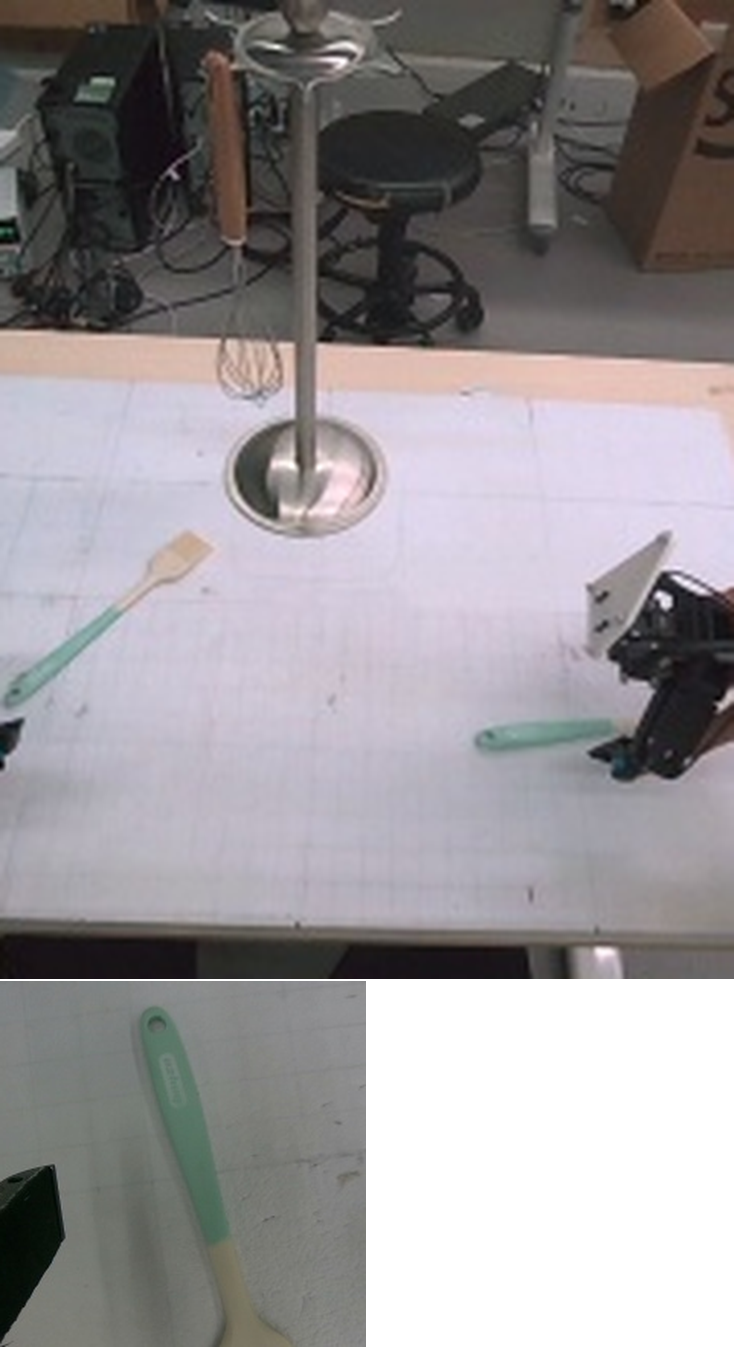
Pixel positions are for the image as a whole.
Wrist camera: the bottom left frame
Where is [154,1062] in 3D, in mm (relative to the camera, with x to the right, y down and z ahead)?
(-12, -44, 144)

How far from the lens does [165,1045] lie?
0.474ft

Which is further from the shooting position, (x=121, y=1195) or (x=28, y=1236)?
(x=121, y=1195)

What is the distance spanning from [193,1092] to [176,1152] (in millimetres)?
27

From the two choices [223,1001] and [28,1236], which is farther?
[223,1001]

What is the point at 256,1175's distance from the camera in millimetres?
143

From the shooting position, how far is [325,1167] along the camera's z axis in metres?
0.14

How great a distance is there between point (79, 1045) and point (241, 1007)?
2.88 inches

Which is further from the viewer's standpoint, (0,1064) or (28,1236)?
(0,1064)

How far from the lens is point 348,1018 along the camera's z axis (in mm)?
148

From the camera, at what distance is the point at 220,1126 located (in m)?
0.14

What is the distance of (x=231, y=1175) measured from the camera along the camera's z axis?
0.14 metres

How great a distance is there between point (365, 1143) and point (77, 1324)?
146mm

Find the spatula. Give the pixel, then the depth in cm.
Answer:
(188,1126), 14.1 cm

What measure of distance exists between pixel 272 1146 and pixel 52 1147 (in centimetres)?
9.4

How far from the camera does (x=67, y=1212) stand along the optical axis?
5.52 inches

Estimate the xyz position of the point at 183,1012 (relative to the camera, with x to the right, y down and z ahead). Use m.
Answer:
(0.000, -0.067, 0.146)

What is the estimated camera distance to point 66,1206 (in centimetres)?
14.0
